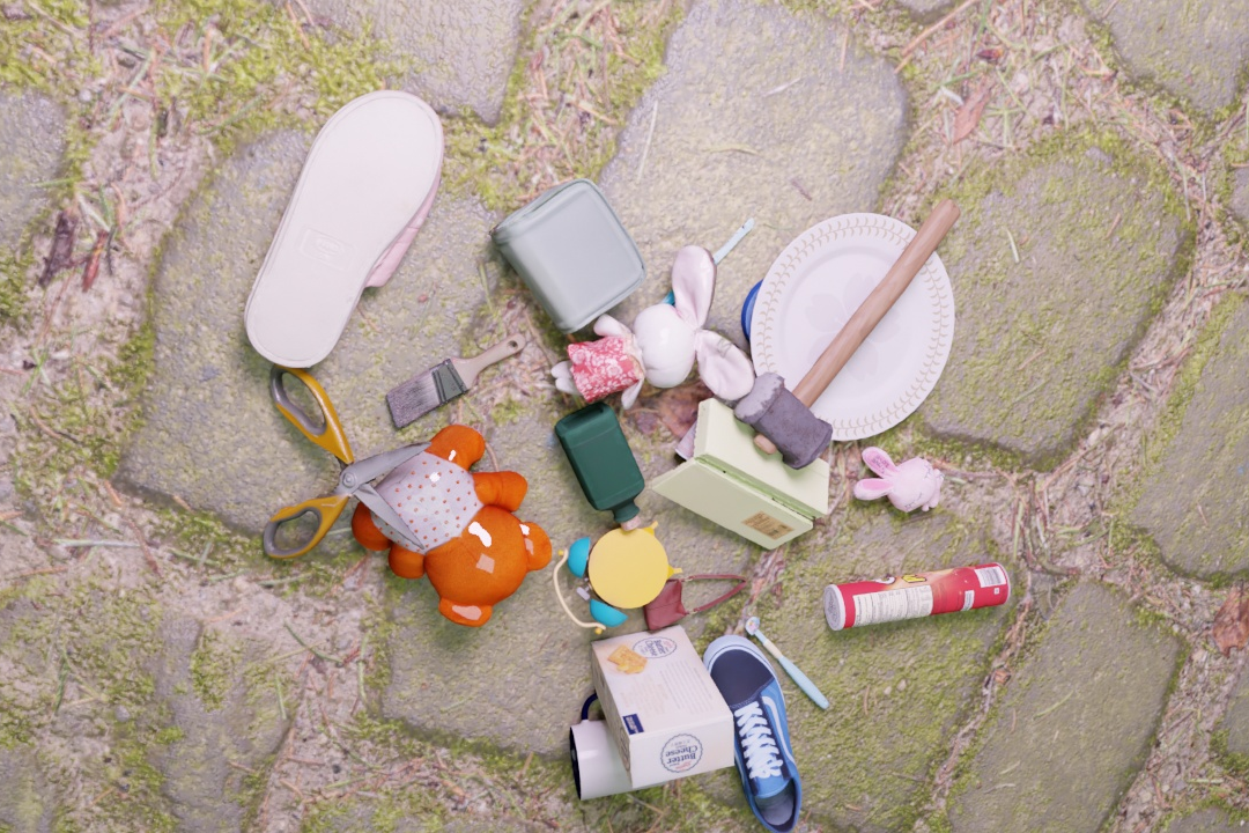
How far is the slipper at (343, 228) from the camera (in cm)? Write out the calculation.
Edge pixels: (406, 92), (284, 366)
Real size parallel to the image plane ~ 27.3 cm
Size in pixels = sqrt((406 - 284)**2 + (366 - 92)**2) = 300 px
Focal length ~ 1060 px
Depth = focal length * real size / size in pixels = 1060 * 27.3 / 300 = 96.5 cm
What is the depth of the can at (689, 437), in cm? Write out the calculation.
Edge pixels: (675, 451), (727, 406)
Real size parallel to the image plane ~ 7.3 cm
Size in pixels = sqrt((727 - 675)**2 + (451 - 406)**2) = 69 px
Depth = focal length * real size / size in pixels = 1060 * 7.3 / 69 = 112.1 cm
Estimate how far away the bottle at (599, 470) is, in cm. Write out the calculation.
Edge pixels: (579, 409), (631, 520)
Real size parallel to the image plane ~ 12.6 cm
Size in pixels = sqrt((631 - 579)**2 + (520 - 409)**2) = 123 px
Depth = focal length * real size / size in pixels = 1060 * 12.6 / 123 = 108.6 cm
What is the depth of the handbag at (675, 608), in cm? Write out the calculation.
Edge pixels: (645, 621), (745, 577)
Real size parallel to the image plane ~ 12.0 cm
Size in pixels = sqrt((745 - 645)**2 + (621 - 577)**2) = 109 px
Depth = focal length * real size / size in pixels = 1060 * 12.0 / 109 = 116.7 cm
